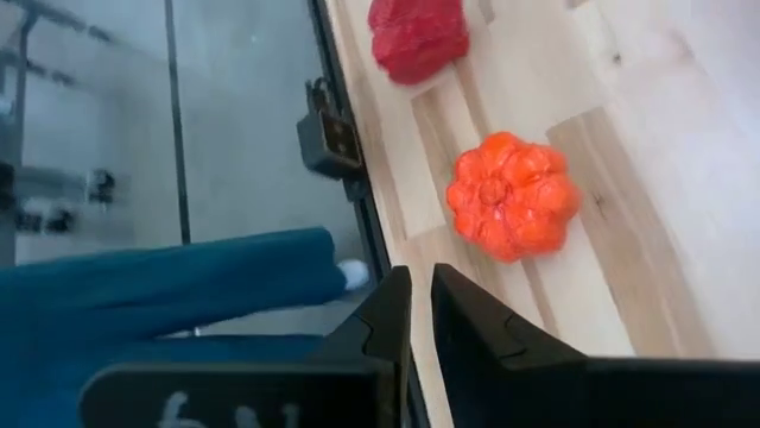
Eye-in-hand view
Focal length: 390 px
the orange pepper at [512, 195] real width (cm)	6.9
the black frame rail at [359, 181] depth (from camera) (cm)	33.5
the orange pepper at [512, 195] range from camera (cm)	21.2
